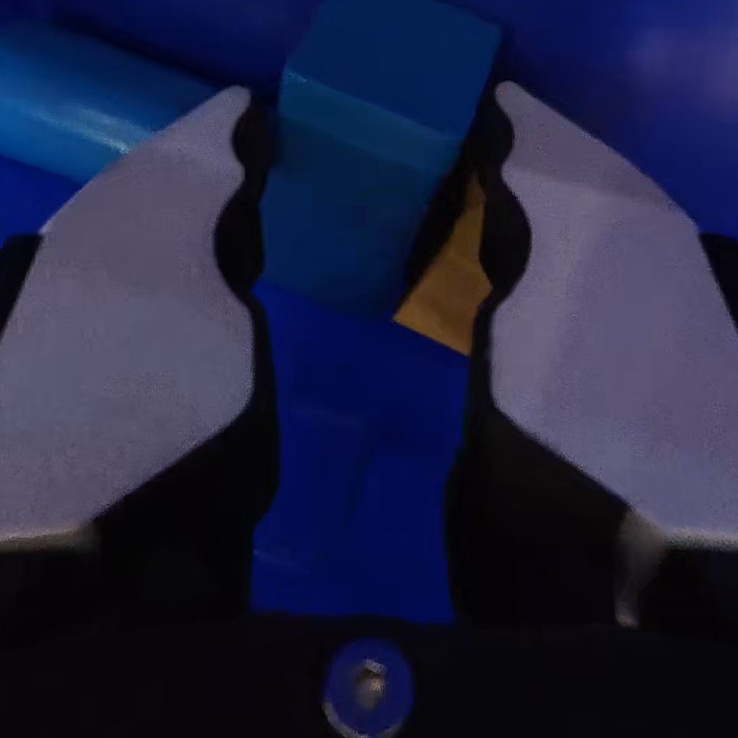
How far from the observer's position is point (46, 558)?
6.8cm

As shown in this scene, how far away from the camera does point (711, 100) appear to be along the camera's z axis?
12.3 cm

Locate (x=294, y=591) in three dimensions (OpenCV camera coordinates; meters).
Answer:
(-0.013, 0.034, 0.149)

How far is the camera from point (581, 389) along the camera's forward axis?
0.076 meters

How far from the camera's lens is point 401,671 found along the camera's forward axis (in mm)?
58

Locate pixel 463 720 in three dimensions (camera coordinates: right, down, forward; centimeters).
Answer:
(0.6, 2.0, 5.5)

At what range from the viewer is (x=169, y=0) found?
0.456 ft

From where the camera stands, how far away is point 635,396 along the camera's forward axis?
0.076 m

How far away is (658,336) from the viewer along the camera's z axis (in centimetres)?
8.0

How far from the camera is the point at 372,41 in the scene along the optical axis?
0.113 meters

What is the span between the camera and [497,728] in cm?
5.5
